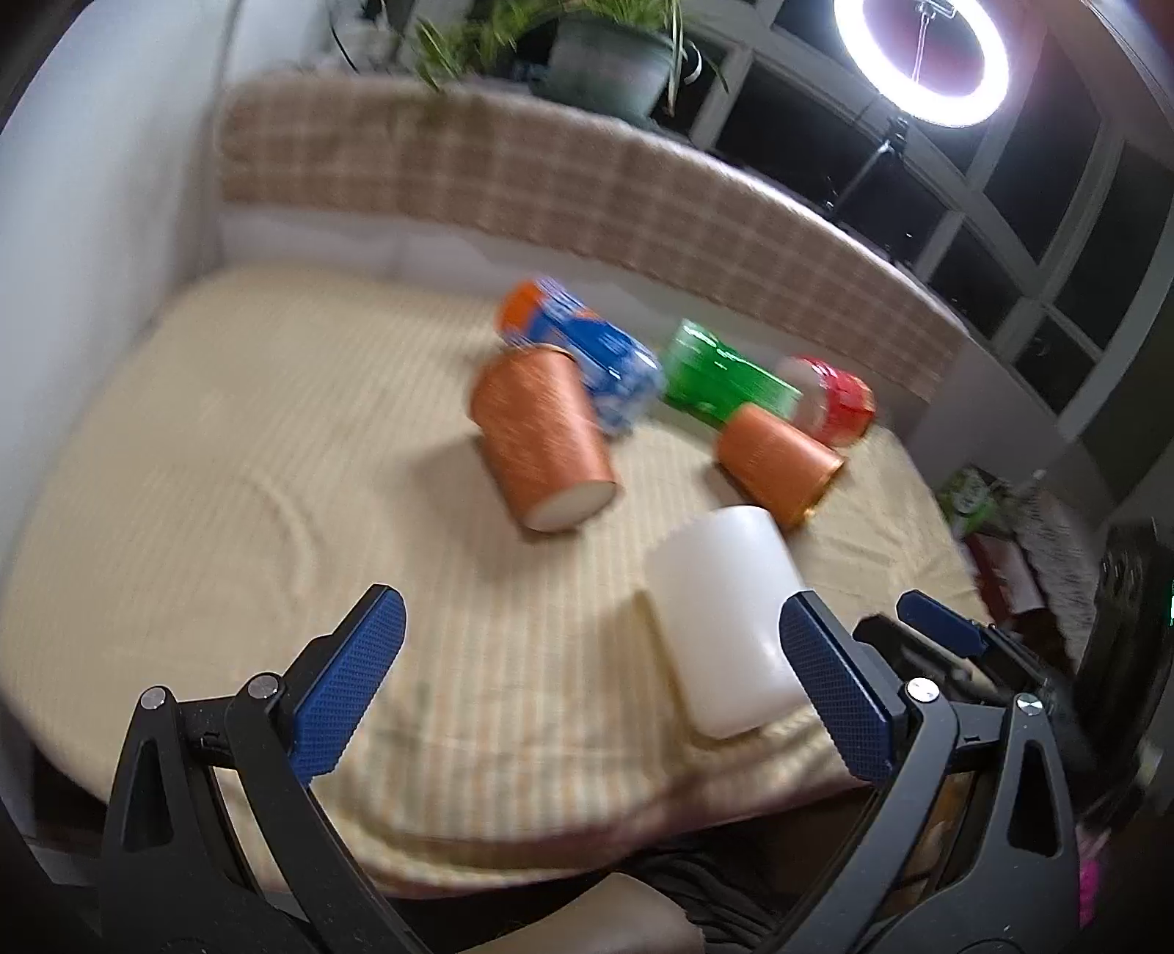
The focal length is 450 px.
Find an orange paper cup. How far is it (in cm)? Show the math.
Position in the image: (544, 445)
Opposite edges: (486, 458), (595, 419)
Size in the image = √((595 − 486)² + (458 − 419)²) = 116 px
Actual size ≈ 6.2 cm
Depth = focal length × actual size ÷ size in the image = 450 × 6.2 ÷ 116 = 24.1 cm
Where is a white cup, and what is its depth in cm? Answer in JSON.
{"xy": [723, 574], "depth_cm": 18.7}
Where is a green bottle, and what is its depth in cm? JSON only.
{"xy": [711, 379], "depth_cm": 34.6}
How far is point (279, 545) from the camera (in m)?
0.184
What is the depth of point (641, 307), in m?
0.444
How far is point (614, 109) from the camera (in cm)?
36.4
